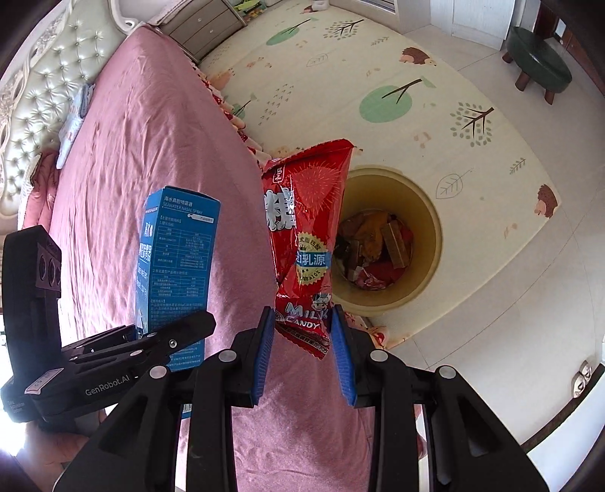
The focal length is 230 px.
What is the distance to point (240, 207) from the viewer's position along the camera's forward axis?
321mm

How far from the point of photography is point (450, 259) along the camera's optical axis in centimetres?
59.4

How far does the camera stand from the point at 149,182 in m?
0.299

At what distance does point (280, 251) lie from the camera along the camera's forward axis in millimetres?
114

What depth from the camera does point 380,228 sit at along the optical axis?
24.27 inches

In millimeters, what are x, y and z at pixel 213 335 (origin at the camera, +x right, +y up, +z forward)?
(-97, -90, 235)

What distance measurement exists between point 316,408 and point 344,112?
2.799 feet

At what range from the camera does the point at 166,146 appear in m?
0.299

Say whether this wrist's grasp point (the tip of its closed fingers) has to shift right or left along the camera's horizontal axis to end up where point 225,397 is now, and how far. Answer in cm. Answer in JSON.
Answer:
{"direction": "left", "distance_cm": 2.4}

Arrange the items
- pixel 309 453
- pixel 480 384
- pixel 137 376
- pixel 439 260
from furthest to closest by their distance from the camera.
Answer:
pixel 480 384 > pixel 439 260 > pixel 309 453 > pixel 137 376

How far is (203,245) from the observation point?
150 millimetres

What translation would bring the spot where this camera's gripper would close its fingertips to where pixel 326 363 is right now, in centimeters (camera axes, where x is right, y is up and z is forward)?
(3.0, -9.5, 12.9)

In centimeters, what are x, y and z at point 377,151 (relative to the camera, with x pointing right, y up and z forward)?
(25.1, 33.5, 67.6)

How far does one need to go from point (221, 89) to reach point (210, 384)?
129.1 cm

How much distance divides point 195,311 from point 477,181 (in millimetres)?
804

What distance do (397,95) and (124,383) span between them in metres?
0.957

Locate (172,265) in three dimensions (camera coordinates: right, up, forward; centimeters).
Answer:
(-8.3, -0.7, 13.4)

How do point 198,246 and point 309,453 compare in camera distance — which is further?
point 309,453

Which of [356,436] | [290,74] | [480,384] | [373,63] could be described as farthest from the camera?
[290,74]

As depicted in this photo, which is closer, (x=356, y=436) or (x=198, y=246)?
(x=198, y=246)

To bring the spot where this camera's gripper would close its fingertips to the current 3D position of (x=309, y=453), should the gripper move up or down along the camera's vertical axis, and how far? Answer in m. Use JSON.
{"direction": "down", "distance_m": 0.180}

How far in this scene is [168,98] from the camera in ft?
1.129

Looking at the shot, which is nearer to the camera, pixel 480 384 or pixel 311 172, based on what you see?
pixel 311 172

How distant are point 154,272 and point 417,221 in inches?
20.90

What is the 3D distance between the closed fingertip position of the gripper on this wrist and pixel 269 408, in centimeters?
15.1

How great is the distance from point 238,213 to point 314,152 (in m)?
0.230

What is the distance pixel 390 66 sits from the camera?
2.118ft
